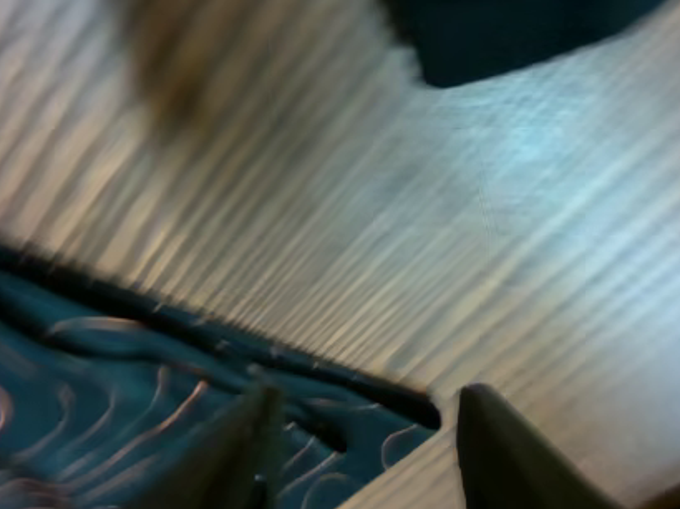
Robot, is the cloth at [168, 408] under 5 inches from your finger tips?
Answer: Yes
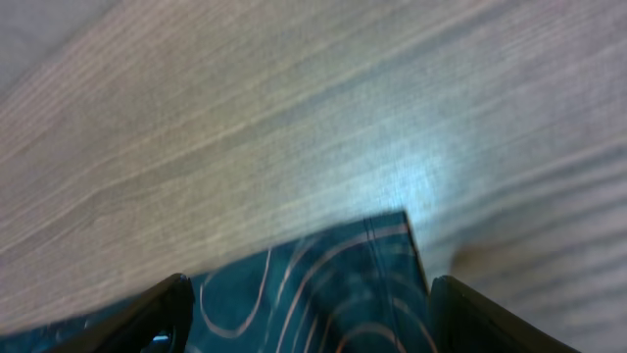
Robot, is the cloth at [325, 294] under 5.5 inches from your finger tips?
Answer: Yes
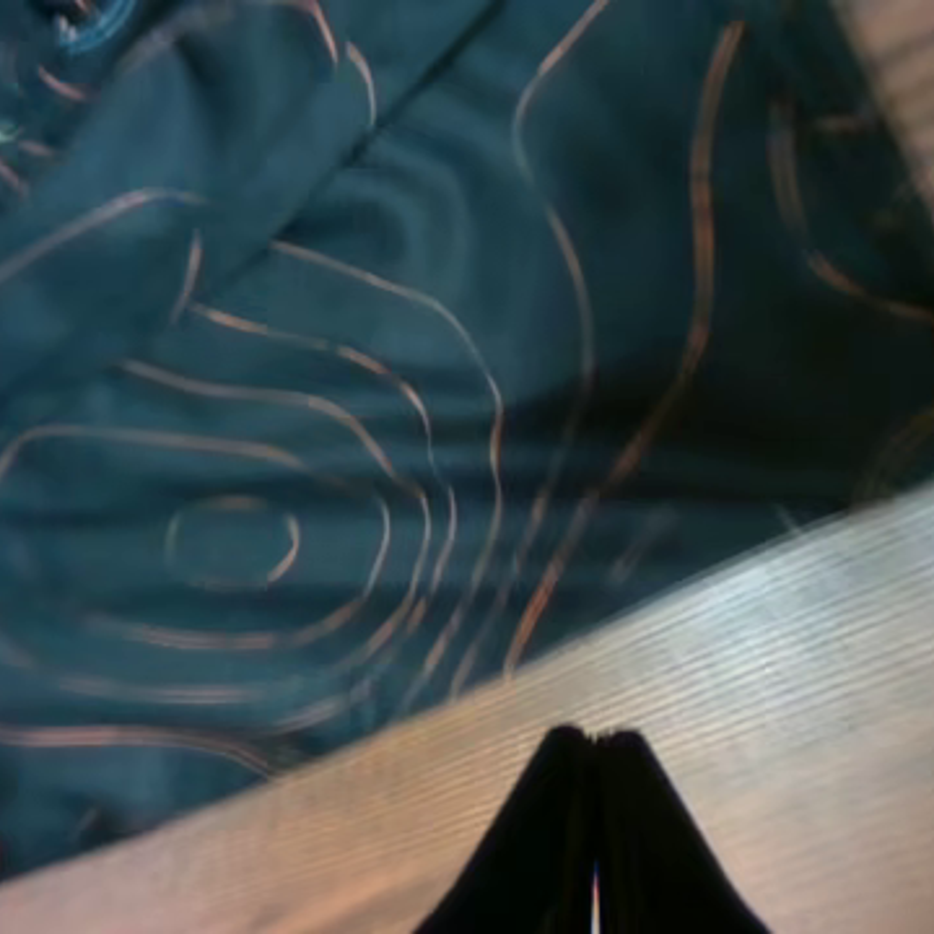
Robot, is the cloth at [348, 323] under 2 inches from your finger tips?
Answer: No
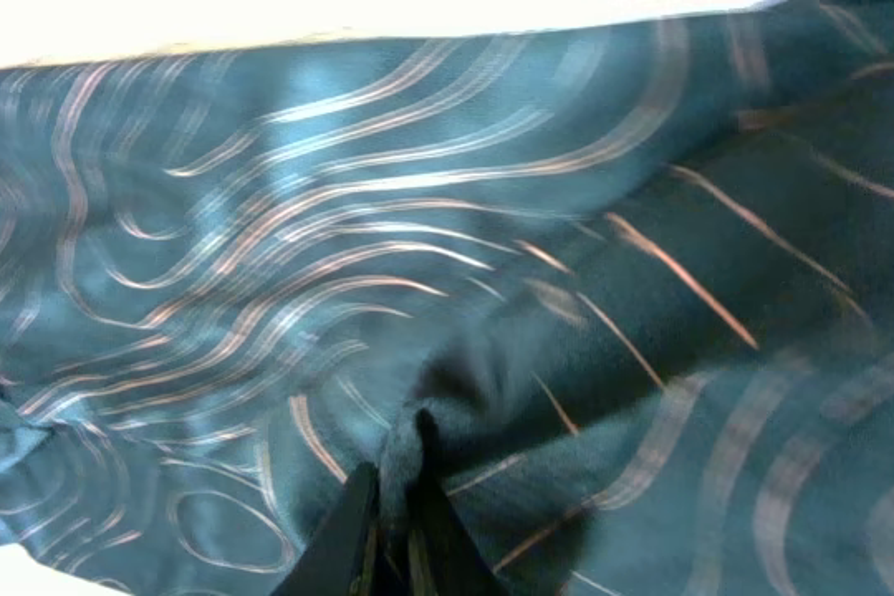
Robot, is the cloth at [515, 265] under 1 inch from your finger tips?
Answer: No
